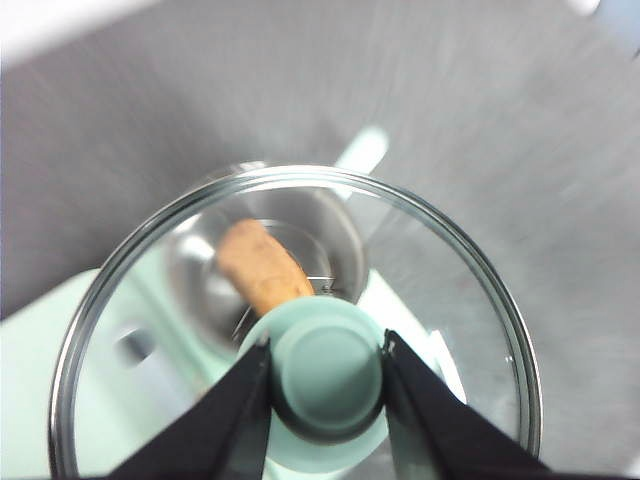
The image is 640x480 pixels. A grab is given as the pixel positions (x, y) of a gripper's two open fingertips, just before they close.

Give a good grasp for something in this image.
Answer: [[136, 317], [148, 378]]

